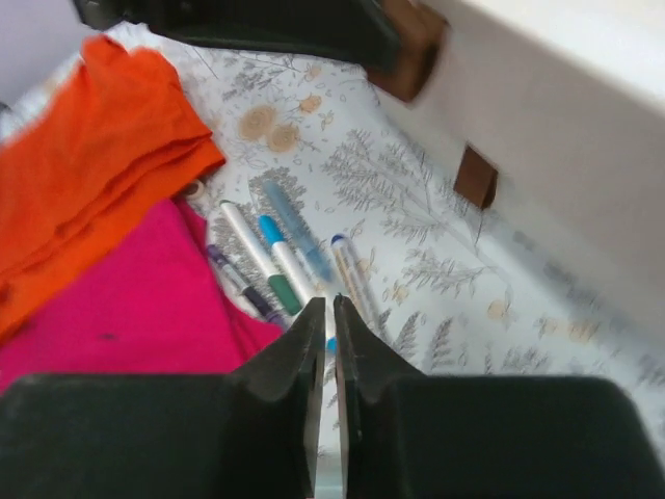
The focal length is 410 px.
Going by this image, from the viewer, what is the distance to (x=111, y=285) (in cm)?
33.0

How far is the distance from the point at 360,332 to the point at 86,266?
329 mm

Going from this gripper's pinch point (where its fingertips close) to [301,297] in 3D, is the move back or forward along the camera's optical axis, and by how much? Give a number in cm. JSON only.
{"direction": "forward", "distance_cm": 12.6}

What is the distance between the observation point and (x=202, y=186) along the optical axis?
36.2 cm

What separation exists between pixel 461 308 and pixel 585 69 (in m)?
0.16

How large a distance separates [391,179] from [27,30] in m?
0.63

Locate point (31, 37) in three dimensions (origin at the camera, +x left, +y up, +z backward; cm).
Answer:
(44.3, 31.8, -59.4)

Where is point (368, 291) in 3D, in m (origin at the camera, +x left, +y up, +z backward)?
(-0.023, -0.024, -0.265)

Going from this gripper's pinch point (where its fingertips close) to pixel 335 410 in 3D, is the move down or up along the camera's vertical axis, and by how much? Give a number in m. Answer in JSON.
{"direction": "down", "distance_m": 0.074}

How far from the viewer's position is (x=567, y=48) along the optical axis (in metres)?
0.10

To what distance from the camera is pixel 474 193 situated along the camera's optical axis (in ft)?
0.70

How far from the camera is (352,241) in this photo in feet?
0.93

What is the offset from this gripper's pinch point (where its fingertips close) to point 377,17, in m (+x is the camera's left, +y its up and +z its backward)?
(-0.015, 0.093, 0.023)

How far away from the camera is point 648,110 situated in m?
0.10

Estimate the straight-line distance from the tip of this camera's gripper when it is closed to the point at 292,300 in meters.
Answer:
0.13

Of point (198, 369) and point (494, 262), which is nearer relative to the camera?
point (494, 262)

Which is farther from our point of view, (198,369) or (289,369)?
(198,369)

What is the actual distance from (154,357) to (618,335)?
11.22 inches

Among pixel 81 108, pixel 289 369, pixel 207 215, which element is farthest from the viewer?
pixel 81 108

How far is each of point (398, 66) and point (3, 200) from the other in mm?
474

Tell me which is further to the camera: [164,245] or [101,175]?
[101,175]

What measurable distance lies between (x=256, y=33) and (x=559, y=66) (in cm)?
9.6

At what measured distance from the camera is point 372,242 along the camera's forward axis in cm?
27.8

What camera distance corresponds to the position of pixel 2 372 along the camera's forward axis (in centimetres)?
34.3

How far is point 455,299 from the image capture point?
0.791ft

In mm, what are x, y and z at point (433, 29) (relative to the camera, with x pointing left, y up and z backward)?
(-33, 73, -133)

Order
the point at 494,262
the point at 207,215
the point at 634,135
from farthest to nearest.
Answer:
the point at 207,215, the point at 494,262, the point at 634,135
